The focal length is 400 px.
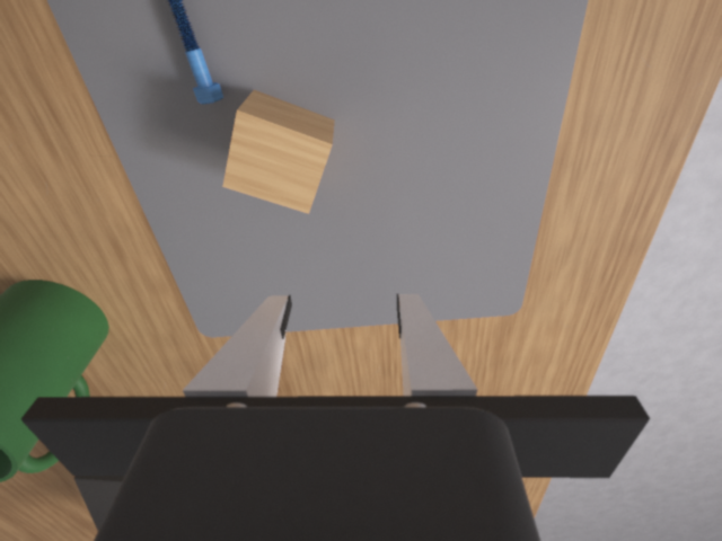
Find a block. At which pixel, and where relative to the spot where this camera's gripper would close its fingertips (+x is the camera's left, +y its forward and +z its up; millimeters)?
(278, 151), offset (35, 73, 67)

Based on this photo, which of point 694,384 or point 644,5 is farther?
point 694,384

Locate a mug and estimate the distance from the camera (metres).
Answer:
[42,360], 0.254 metres

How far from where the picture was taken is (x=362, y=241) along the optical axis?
0.904 feet

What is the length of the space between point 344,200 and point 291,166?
0.204 feet

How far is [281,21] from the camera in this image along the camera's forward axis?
0.197 metres

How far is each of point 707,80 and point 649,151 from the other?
0.043 meters

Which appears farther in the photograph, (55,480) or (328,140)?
(55,480)

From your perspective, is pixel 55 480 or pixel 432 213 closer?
pixel 432 213

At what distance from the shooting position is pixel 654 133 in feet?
0.775

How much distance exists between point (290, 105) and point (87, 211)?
0.504 ft

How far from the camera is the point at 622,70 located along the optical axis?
0.706ft

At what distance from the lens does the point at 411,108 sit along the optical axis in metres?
0.223

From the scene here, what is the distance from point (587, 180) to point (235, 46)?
22.2 cm

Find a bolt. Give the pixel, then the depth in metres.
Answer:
(195, 58), 0.197 metres

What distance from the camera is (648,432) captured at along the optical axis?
2.015 m

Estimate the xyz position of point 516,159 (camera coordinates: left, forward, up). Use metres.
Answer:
(-0.094, 0.243, 0.068)

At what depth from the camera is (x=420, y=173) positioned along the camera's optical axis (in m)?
0.246

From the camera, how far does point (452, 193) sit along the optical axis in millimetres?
255

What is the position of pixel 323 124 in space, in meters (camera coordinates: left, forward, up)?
(0.020, 0.212, 0.078)
